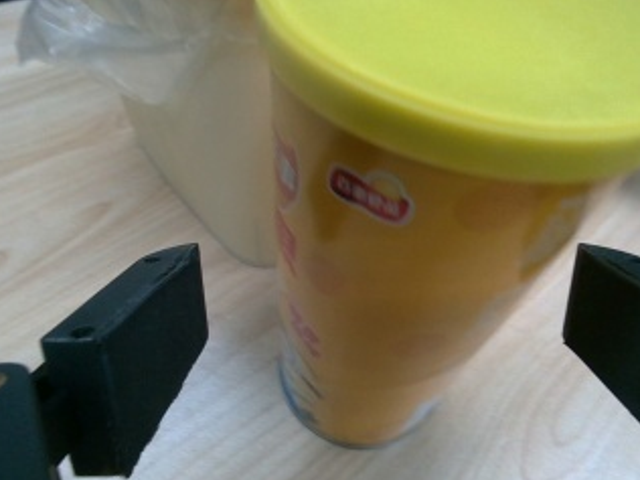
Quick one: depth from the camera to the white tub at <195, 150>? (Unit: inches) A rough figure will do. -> 7 inches
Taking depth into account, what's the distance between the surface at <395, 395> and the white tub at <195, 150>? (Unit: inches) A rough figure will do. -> 5 inches
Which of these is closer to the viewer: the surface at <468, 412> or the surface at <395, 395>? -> the surface at <395, 395>
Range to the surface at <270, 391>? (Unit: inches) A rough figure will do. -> 7 inches
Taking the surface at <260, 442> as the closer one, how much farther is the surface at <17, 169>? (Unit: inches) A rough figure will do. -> 3 inches
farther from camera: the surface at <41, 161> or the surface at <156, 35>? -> the surface at <41, 161>
